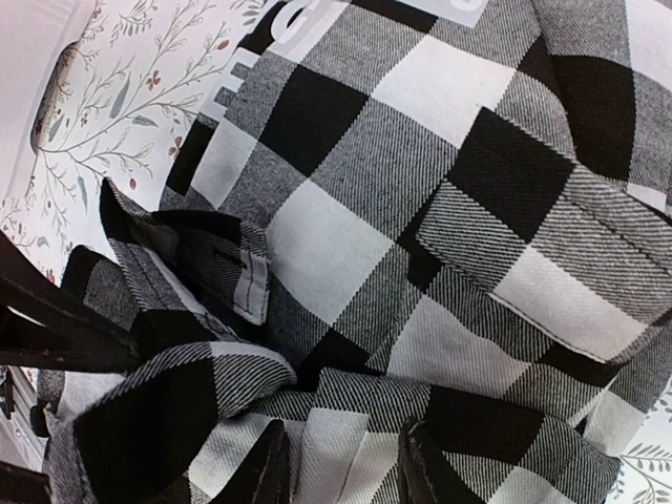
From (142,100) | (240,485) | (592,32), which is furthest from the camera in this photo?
(142,100)

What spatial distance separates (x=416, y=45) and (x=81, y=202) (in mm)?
242

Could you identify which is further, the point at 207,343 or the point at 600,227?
the point at 207,343

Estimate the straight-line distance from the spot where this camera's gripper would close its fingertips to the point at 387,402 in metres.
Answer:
0.016

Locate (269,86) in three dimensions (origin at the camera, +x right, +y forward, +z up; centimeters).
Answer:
(-2.9, 13.7, 6.8)

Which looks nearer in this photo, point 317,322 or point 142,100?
point 317,322

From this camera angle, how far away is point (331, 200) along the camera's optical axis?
0.114m

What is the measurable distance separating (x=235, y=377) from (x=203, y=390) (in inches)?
0.40

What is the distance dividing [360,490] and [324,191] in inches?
3.79

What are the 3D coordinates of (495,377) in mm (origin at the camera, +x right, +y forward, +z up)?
(48, 97, -39)

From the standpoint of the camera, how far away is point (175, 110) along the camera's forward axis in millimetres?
182

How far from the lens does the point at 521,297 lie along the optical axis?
3.26 inches

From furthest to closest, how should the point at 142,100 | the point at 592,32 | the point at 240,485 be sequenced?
the point at 142,100 > the point at 592,32 > the point at 240,485

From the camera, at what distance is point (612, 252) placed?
6.4cm

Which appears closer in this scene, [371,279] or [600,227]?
[600,227]

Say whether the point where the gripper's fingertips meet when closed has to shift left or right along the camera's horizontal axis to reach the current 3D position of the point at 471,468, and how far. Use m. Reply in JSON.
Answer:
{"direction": "right", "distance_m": 0.040}

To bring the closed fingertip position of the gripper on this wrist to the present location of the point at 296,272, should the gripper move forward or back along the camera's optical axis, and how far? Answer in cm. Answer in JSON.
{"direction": "forward", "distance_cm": 2.6}

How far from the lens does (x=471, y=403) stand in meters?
0.096

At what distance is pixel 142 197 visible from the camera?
7.41 inches

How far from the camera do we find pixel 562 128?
88mm

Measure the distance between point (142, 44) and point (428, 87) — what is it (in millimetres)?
215

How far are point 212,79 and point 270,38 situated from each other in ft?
0.164

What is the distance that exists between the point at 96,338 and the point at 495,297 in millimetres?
109

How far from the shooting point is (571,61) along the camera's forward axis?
0.307 ft

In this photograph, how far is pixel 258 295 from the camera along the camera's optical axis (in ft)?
0.418

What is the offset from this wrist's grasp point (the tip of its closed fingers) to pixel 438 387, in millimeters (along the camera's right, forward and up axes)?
(29, 6, 11)

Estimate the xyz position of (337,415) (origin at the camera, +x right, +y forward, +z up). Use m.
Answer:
(0.000, 0.093, -0.046)
